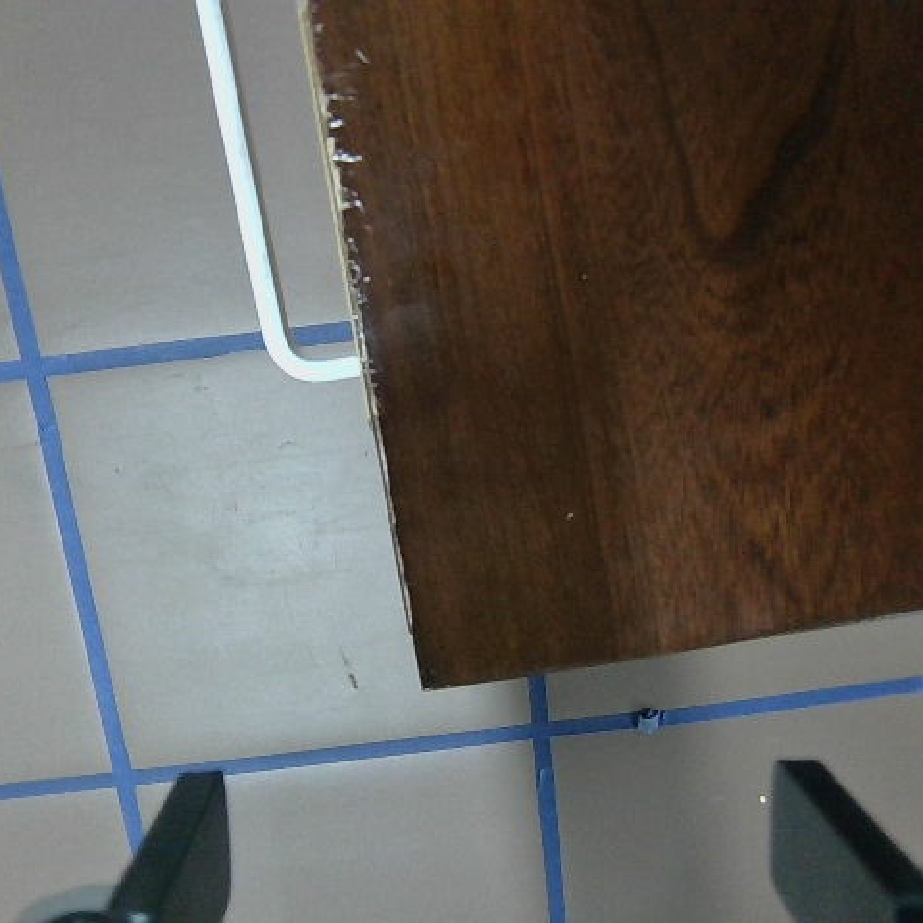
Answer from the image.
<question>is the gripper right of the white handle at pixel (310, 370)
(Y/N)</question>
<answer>Y</answer>
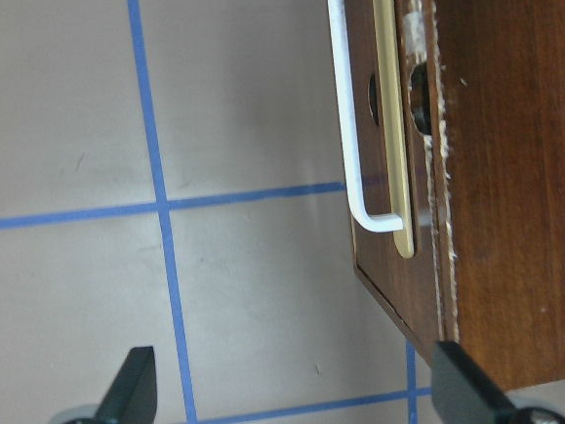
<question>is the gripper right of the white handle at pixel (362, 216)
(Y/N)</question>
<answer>N</answer>
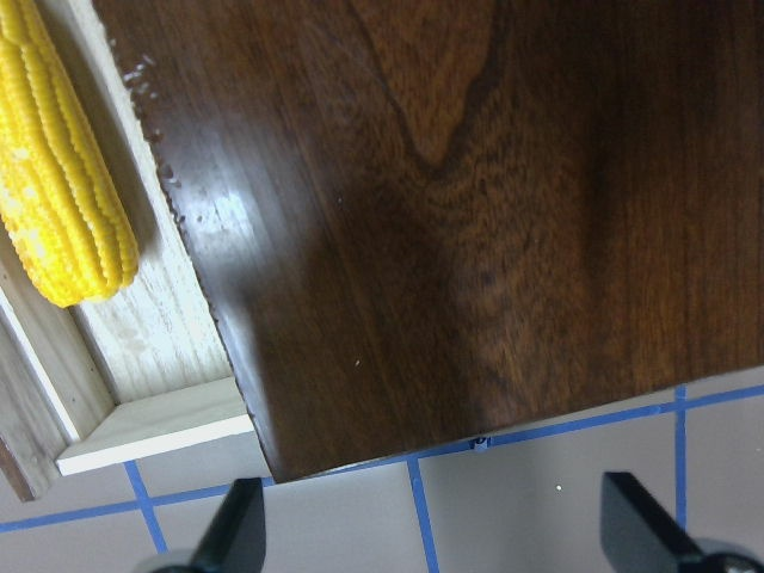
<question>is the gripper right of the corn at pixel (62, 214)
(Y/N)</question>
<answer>Y</answer>
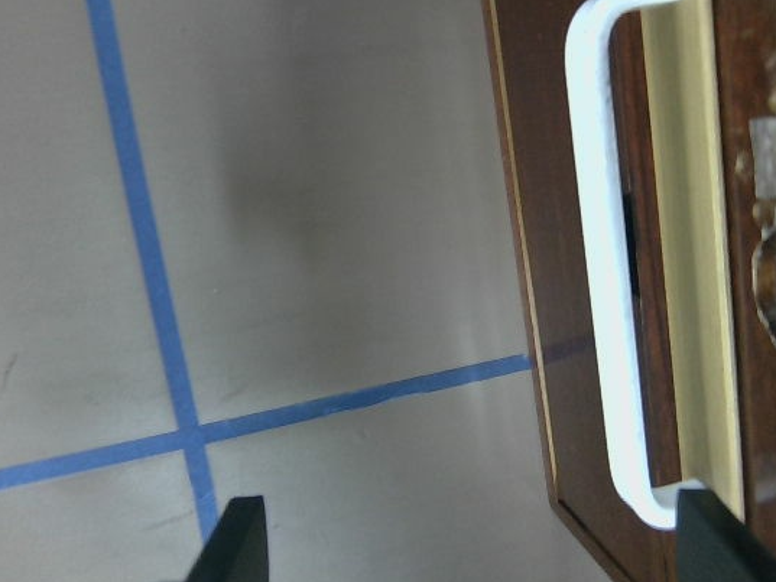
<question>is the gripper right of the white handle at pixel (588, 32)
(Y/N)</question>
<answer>N</answer>
